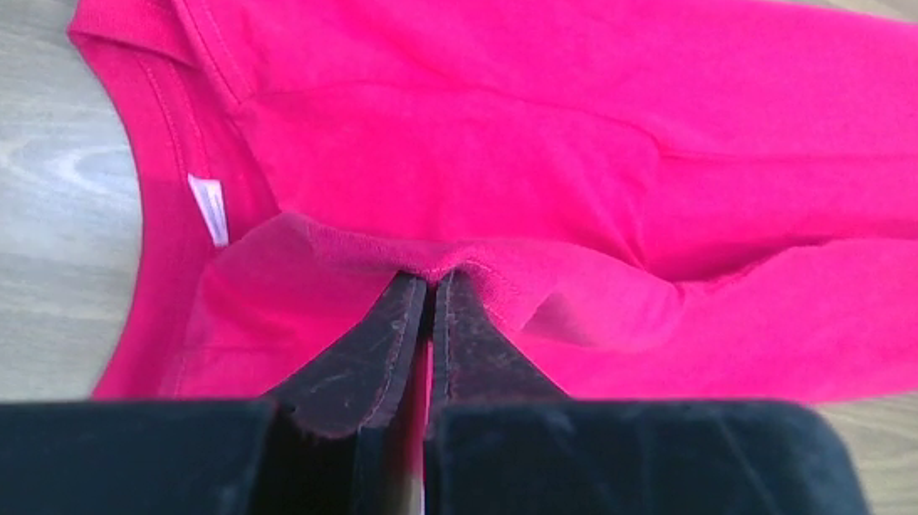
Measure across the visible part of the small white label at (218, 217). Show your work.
Physical size ≈ 2.6 cm
Edges: (202, 178), (228, 240)
Apparent size = √((228 - 202)² + (240 - 178)²) = 67 px
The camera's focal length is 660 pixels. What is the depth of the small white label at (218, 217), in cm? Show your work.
Distance from the camera = focal length × physical size / apparent size = 660 × 2.6 / 67 = 25.6 cm
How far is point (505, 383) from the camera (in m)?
0.08
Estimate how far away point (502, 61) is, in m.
0.32
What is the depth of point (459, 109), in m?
0.31
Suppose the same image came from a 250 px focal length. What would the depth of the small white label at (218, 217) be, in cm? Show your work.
Distance from the camera = focal length × physical size / apparent size = 250 × 2.6 / 67 = 9.7 cm
